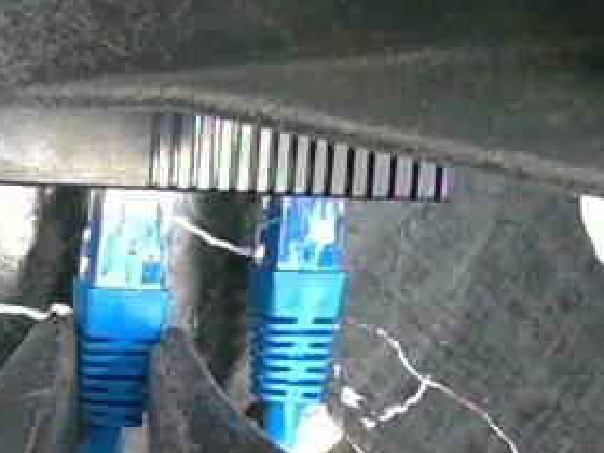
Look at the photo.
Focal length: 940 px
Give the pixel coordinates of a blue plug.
(x=124, y=285)
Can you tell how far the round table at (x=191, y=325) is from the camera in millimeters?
No round table in view, so I can't say.
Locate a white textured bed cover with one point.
I can't see the white textured bed cover here.
